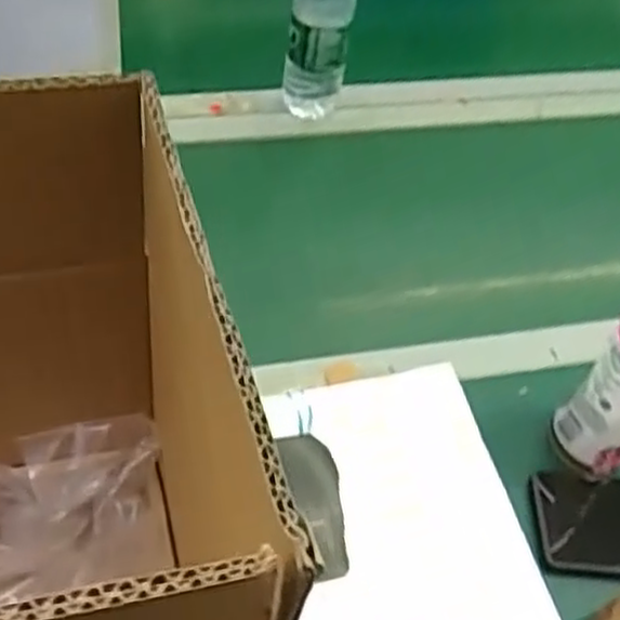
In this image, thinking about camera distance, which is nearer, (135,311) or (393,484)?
(135,311)

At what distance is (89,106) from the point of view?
0.316 metres

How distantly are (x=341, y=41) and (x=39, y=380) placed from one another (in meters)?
0.535

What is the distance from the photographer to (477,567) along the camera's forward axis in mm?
618

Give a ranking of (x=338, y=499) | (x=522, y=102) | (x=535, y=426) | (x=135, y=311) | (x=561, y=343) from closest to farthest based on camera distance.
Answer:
(x=135, y=311), (x=338, y=499), (x=535, y=426), (x=561, y=343), (x=522, y=102)

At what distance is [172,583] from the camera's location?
0.647 ft

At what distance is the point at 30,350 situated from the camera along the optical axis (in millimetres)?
443

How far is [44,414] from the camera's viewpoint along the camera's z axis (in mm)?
497

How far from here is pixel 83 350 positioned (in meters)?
0.459

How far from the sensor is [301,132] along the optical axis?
3.036 feet

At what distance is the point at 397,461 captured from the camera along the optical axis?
26.05 inches

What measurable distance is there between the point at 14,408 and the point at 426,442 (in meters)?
0.336

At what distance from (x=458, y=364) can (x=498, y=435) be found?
82 millimetres

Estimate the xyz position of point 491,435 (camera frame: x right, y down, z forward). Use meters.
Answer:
(0.151, 0.105, 0.692)

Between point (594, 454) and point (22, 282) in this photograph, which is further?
point (594, 454)

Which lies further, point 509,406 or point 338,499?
point 509,406

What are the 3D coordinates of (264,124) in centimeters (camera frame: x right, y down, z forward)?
(-5.2, -21.1, 92.2)

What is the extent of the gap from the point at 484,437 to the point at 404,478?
0.275ft

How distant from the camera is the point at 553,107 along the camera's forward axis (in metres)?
1.042

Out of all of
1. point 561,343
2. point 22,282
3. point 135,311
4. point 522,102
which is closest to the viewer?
point 22,282

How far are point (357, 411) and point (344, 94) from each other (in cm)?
42.4

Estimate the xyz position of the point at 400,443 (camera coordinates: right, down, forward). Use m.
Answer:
(0.074, 0.108, 0.670)
